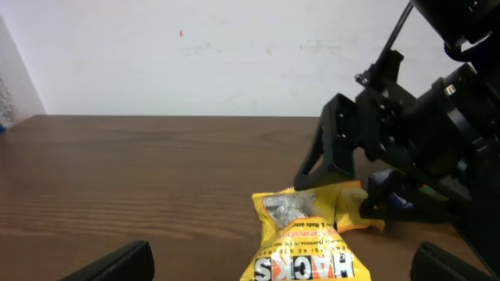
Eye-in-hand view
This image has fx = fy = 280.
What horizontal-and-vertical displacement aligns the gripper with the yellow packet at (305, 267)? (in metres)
right 0.023, then down 0.122
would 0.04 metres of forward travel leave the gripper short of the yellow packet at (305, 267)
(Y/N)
Y
